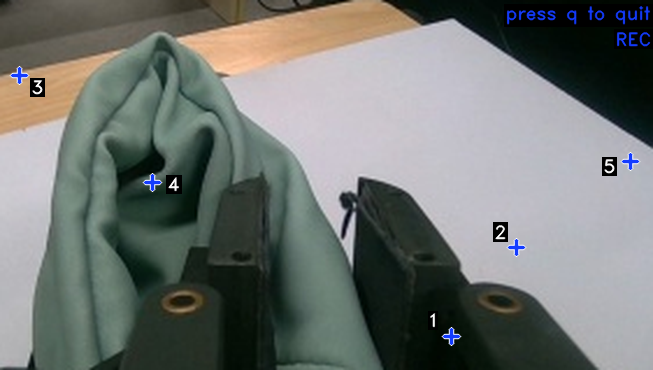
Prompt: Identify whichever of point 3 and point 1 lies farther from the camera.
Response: point 3

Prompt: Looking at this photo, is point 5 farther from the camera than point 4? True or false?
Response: true

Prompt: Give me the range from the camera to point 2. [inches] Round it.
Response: around 12 in

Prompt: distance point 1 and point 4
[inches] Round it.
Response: around 3 in

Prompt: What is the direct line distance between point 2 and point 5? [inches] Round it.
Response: around 6 in

